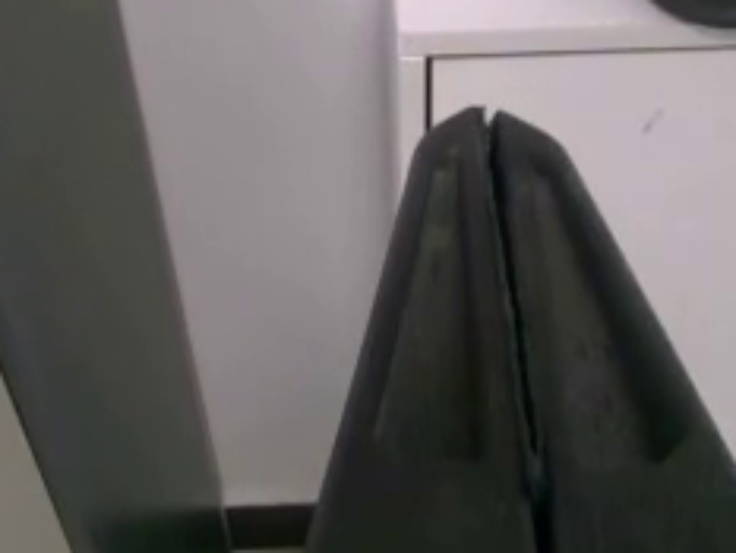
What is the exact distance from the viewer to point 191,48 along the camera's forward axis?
693mm

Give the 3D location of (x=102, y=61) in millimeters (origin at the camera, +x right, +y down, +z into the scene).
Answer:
(-161, -132, 625)

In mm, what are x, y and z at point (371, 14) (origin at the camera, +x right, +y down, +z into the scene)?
(3, -174, 670)

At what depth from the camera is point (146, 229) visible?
0.73m

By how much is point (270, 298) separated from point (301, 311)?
0.094 ft

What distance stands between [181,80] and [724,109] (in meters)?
0.42

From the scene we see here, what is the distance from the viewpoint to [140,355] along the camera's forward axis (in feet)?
2.36

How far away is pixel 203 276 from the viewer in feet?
2.74

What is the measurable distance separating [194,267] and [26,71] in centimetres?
34.7

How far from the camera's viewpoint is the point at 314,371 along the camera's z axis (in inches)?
35.70

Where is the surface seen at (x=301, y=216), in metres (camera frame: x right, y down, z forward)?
(-0.049, -0.047, 0.792)

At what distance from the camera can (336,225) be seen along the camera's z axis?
800 millimetres

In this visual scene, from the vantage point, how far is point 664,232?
43.7 centimetres

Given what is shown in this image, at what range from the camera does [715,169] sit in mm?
412

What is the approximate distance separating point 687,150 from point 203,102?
0.41 metres

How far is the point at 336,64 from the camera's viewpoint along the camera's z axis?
0.70m
